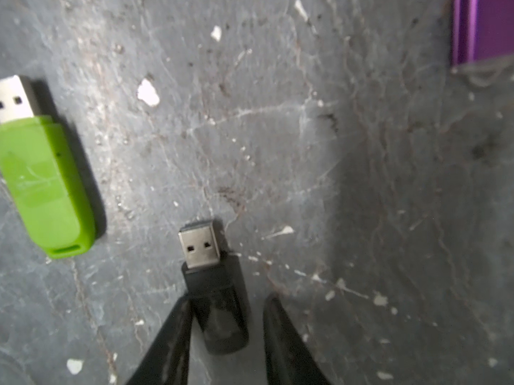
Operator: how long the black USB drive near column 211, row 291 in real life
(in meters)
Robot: Looks like 0.051 meters.
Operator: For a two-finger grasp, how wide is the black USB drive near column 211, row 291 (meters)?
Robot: 0.018 meters
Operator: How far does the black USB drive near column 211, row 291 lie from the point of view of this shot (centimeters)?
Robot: 8.9 centimeters from the camera.
